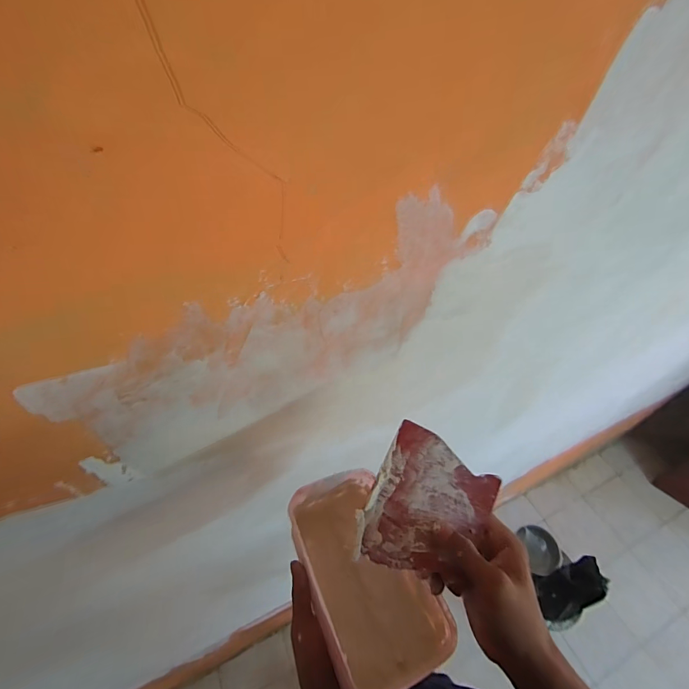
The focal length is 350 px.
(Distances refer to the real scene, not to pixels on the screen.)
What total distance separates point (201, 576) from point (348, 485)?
5.321ft

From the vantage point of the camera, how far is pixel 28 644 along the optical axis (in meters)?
1.16

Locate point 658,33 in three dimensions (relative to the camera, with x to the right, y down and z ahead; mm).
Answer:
(231, -230, 255)

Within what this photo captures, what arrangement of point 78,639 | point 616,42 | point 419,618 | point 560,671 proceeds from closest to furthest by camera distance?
1. point 616,42
2. point 560,671
3. point 419,618
4. point 78,639

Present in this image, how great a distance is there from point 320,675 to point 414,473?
0.683 feet

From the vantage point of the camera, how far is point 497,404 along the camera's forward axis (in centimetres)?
73.8

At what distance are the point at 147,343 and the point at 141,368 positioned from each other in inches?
1.06

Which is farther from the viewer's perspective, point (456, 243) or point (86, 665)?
point (86, 665)

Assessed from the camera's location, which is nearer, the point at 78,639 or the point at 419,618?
the point at 419,618

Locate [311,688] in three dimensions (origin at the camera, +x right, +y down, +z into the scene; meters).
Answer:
(-0.031, 0.322, 0.337)

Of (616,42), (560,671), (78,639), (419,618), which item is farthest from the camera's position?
(78,639)

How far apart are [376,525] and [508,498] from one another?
196.7 centimetres

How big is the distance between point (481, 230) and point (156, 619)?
191.7cm

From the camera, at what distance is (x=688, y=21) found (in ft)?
0.84

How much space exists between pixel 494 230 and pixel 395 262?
108 millimetres

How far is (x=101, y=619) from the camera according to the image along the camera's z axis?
1.35 meters

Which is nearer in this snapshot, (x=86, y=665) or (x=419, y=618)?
(x=419, y=618)

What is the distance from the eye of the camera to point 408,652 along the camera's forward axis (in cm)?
33.8

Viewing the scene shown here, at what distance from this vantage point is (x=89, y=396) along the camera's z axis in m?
0.27

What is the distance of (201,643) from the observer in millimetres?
1550

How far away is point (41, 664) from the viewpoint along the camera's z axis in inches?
47.02

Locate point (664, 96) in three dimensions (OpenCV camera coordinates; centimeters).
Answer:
(27.9, -21.7, 30.3)

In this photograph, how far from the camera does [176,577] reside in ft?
5.14
